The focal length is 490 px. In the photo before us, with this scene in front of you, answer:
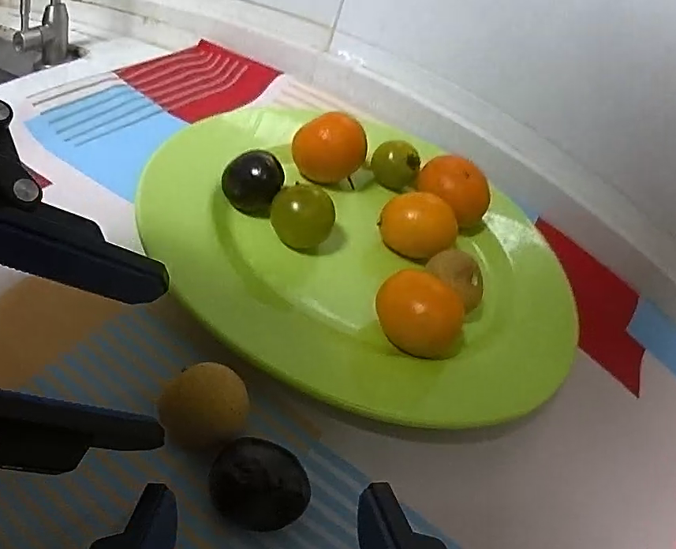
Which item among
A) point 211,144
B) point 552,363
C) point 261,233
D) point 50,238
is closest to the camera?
point 50,238

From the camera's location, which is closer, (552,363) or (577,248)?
(552,363)

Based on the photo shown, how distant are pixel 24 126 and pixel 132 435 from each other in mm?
222

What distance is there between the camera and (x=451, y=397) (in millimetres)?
164

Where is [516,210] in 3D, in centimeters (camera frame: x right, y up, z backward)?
(10.8, 4.2, -28.0)

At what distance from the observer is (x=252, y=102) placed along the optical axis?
322mm

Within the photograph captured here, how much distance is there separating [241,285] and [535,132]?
225mm

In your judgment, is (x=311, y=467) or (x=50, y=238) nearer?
(x=50, y=238)

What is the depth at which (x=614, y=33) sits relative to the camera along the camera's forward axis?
23.3cm

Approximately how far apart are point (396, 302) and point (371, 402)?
0.043 metres

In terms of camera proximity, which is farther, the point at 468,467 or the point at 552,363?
the point at 552,363

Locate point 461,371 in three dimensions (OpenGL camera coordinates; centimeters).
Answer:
(4.8, -3.5, -18.0)

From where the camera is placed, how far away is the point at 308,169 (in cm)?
24.8

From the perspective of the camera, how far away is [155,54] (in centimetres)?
37.2

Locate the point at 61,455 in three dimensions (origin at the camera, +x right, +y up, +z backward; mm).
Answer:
(-60, -38, -87)

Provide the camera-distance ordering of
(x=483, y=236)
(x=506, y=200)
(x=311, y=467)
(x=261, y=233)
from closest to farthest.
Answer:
(x=311, y=467)
(x=261, y=233)
(x=483, y=236)
(x=506, y=200)

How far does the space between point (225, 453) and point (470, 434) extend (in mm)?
98

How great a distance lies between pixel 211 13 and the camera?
0.355 metres

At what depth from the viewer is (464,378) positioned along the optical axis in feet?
0.575

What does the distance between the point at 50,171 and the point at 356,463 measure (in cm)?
20.3

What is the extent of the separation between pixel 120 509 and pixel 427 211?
0.174m

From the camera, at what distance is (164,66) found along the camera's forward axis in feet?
1.043

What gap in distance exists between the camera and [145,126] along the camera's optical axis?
268 millimetres
